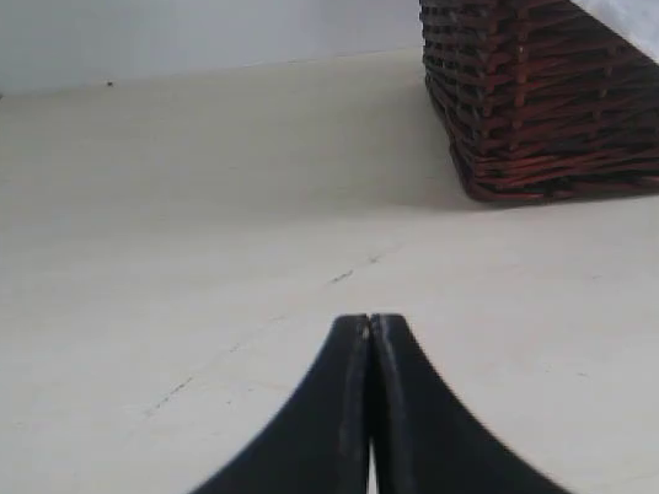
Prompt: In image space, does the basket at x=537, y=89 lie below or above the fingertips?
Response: above

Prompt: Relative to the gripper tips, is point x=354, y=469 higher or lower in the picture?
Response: lower

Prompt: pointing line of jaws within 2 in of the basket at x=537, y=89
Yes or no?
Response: no

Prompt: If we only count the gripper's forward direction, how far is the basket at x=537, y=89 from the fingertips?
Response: 10.9 in

